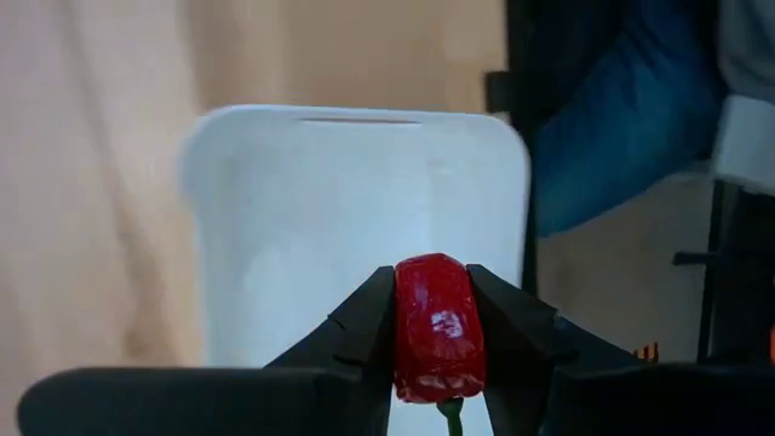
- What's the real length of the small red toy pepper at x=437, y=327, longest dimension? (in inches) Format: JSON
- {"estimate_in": 1.4}
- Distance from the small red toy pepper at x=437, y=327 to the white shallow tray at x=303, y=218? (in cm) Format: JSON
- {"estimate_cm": 16.0}
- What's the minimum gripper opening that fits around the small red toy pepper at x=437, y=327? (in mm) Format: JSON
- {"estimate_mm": 19}
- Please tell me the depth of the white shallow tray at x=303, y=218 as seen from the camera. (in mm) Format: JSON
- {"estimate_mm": 229}
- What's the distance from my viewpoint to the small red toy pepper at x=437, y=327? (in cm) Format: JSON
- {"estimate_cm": 8.2}
